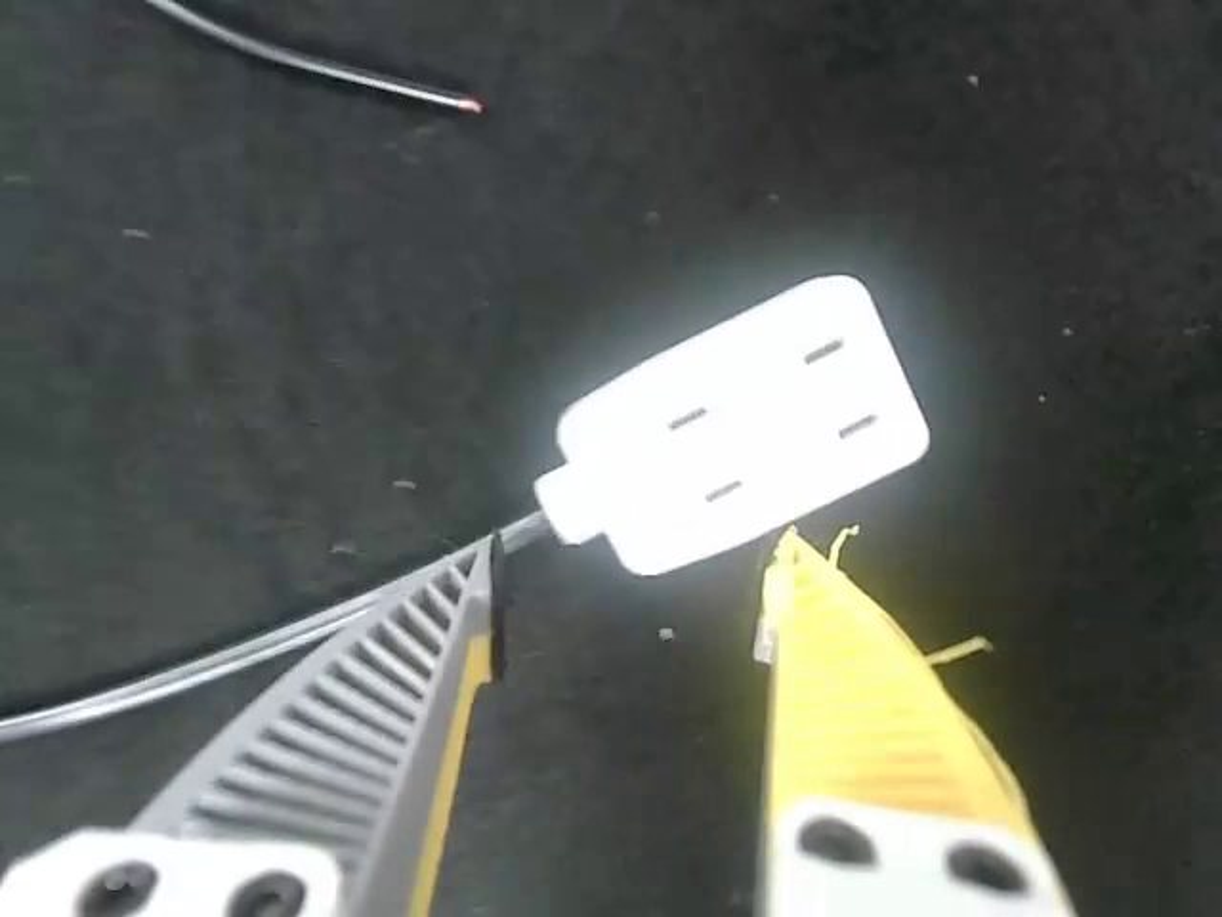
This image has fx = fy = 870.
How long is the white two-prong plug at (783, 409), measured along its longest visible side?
2.5 in
